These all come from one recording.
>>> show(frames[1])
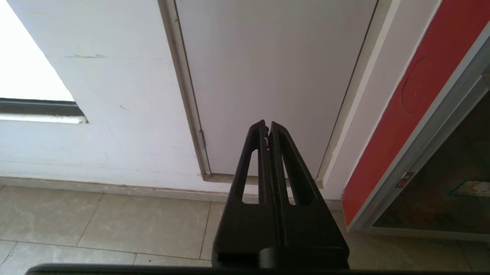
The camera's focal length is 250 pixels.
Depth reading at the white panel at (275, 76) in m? 0.794 metres
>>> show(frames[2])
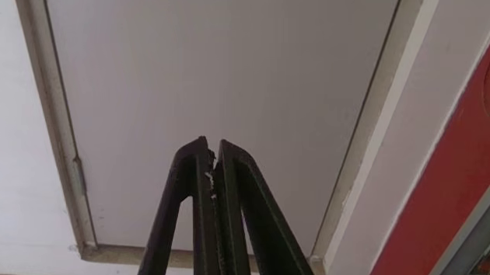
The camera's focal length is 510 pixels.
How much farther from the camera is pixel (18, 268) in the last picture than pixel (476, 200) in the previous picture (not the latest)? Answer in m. 0.367 metres
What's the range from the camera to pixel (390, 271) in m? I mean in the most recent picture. 1.045 metres
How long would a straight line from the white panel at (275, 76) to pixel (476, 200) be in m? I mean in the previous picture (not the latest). 0.763 metres
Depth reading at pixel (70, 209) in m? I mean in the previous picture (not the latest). 1.316 metres
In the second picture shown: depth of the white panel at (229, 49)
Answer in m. 0.812 metres
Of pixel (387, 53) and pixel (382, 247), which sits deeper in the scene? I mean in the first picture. pixel (382, 247)
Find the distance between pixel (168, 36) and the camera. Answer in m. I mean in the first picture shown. 0.709 metres
